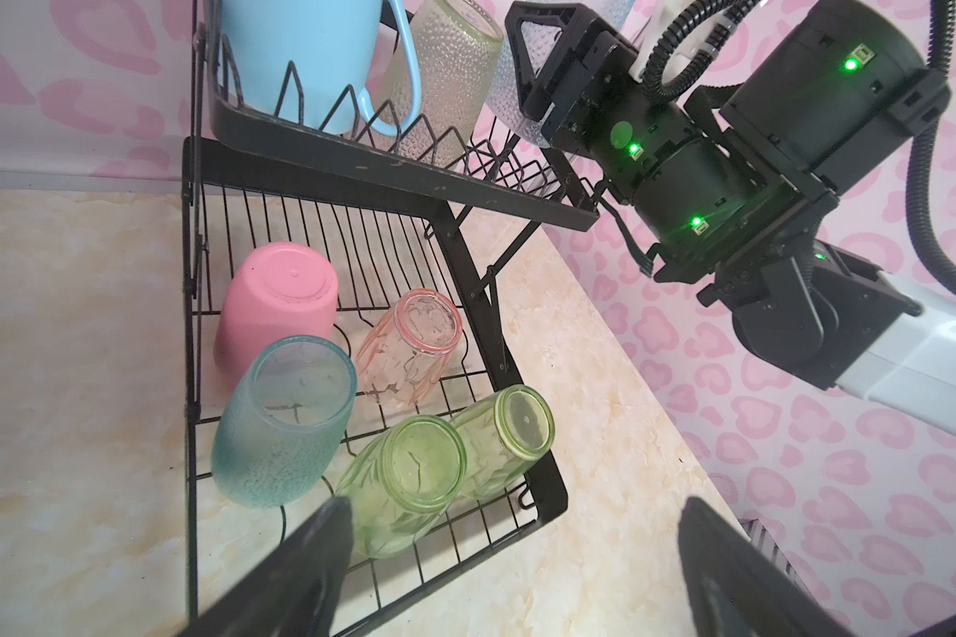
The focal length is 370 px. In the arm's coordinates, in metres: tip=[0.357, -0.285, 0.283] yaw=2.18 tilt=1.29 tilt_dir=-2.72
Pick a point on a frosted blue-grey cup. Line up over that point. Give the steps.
Frosted blue-grey cup: at (282, 423)
Where the gripper would land: (294, 631)
Gap right in the picture ≈ -0.058 m
Gap up in the picture ≈ 0.069 m
Picture right, in the arm's axes = (cos(yaw), sin(yaw)) = (cos(2.18), sin(2.18)) = (-0.572, 0.820)
Picture up, in the arm's axes = (-sin(yaw), cos(yaw)) = (-0.820, -0.572)
Move = gap right * picture right + gap up * picture up = -0.058 * (-0.572, 0.820) + 0.069 * (-0.820, -0.572) = (-0.023, -0.087) m
Target = tip + move = (0.357, -0.285) + (-0.023, -0.087) = (0.334, -0.372) m
Distance to move = sqrt((-0.023)^2 + (-0.087)^2) = 0.090 m
Lined up before the move (within 0.02 m)? 0.090 >= 0.02, so no
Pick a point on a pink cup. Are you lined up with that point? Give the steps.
Pink cup: at (282, 293)
Where the gripper would land: (294, 631)
Gap right in the picture ≈ -0.089 m
Gap up in the picture ≈ 0.151 m
Picture right, in the arm's axes = (cos(yaw), sin(yaw)) = (cos(2.18), sin(2.18)) = (-0.572, 0.820)
Picture up, in the arm's axes = (-sin(yaw), cos(yaw)) = (-0.820, -0.572)
Move = gap right * picture right + gap up * picture up = -0.089 * (-0.572, 0.820) + 0.151 * (-0.820, -0.572) = (-0.073, -0.159) m
Target = tip + move = (0.357, -0.285) + (-0.073, -0.159) = (0.284, -0.444) m
Distance to move = sqrt((-0.073)^2 + (-0.159)^2) = 0.175 m
Lined up (within 0.02 m)? 0.175 >= 0.02, so no
